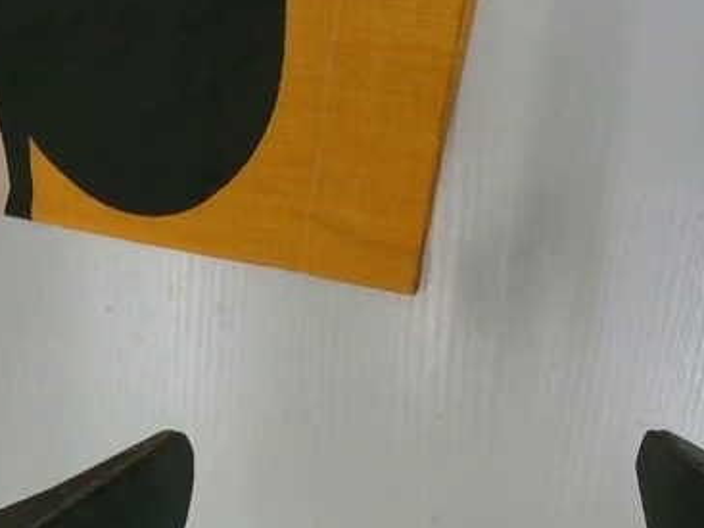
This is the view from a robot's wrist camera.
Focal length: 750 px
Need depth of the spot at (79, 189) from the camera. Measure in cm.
32.9 cm
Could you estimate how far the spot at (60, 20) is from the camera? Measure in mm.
320 mm
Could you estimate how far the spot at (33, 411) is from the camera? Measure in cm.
35.5 cm
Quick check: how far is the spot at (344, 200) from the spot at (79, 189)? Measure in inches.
4.5 in
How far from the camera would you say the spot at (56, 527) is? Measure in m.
0.096 m
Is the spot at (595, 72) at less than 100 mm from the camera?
No
